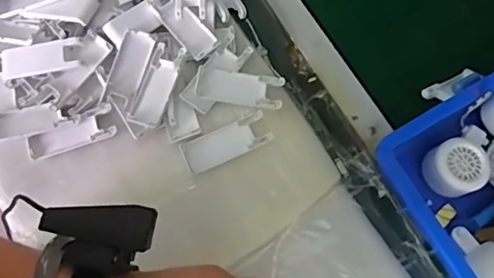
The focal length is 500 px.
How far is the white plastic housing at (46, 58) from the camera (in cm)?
59.7
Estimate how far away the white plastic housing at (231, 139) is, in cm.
57.7
